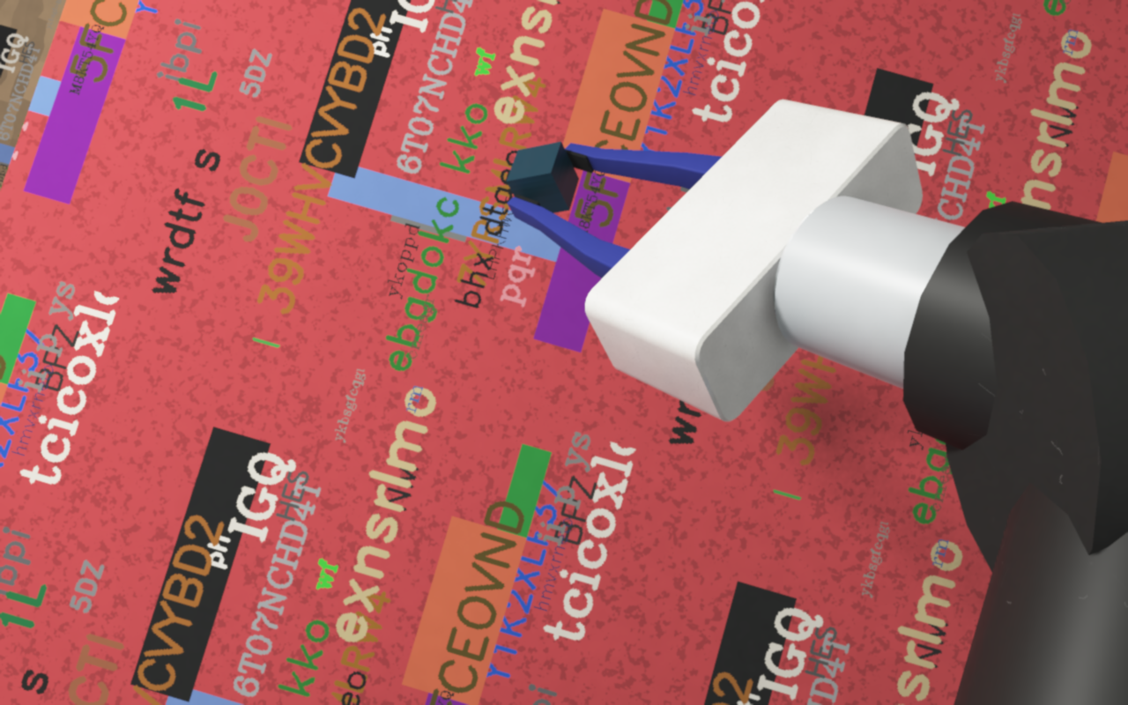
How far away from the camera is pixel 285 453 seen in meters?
0.64

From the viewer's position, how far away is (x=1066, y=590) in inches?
10.16

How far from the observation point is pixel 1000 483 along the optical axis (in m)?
0.31

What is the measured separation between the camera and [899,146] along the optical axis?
0.40 metres

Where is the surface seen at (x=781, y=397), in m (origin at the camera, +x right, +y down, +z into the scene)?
(0.129, 0.026, 0.647)

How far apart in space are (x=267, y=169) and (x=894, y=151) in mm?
401

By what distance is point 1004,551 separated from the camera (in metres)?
0.29

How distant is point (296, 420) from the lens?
64.6 centimetres

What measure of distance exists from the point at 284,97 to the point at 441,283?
0.493ft

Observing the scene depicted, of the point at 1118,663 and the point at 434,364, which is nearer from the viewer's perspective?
the point at 1118,663

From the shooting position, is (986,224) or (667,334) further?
(667,334)

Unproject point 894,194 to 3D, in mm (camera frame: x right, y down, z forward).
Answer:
(124, -59, 407)

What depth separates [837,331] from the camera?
0.36 metres

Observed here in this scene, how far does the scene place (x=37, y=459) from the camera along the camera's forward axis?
25.35 inches

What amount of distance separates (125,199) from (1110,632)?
1.930 ft

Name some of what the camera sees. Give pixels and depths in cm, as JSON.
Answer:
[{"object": "cube", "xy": [545, 176], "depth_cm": 48.2}]

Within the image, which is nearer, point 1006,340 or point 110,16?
point 1006,340

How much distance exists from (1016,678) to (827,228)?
160mm
